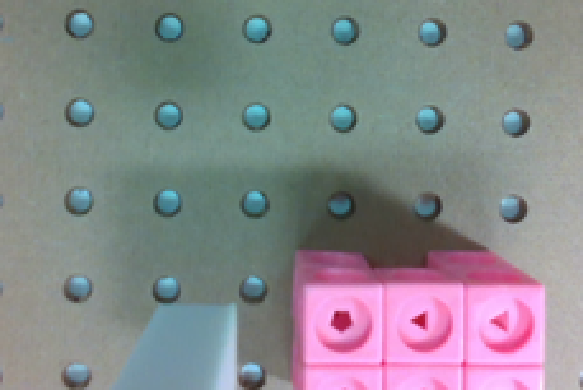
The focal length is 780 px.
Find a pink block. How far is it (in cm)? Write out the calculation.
Location: (423, 307)
Endpoints: (418, 268), (418, 363)
Apparent span = 363 − 268 = 95 px
Real span ≈ 2.4 cm
Depth = focal length × real span ÷ apparent span = 780 × 2.4 ÷ 95 = 19.7 cm
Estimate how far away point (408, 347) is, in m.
0.190
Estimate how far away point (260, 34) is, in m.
0.228
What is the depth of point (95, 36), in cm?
22.4
